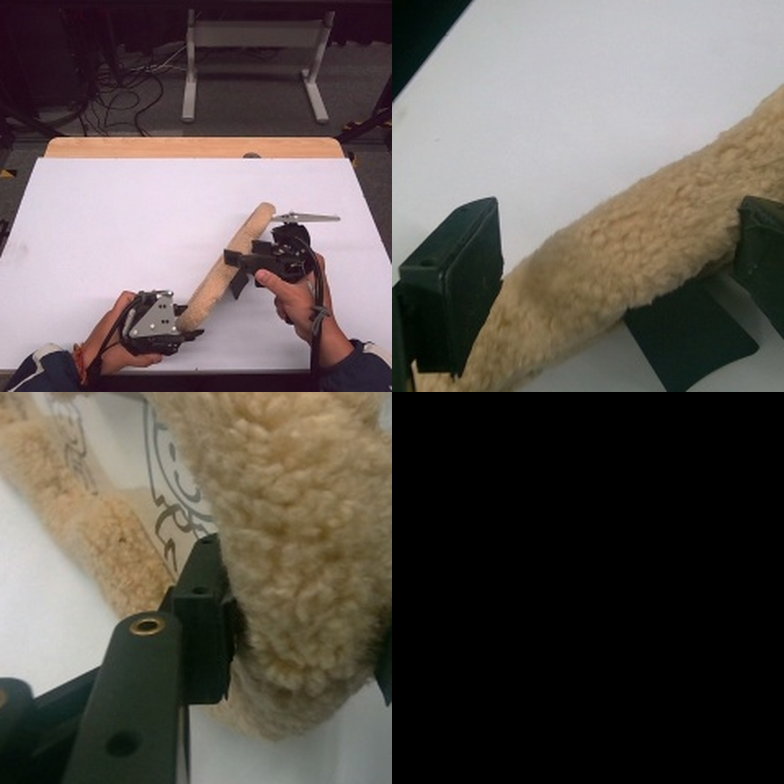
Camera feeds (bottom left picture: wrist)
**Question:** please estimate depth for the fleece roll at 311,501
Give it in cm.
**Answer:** 6.9cm

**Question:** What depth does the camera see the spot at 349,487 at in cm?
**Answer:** 7.0cm

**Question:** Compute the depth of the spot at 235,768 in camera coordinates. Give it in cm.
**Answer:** 13.0cm

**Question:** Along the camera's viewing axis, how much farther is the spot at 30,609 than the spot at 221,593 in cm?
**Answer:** 11.0cm

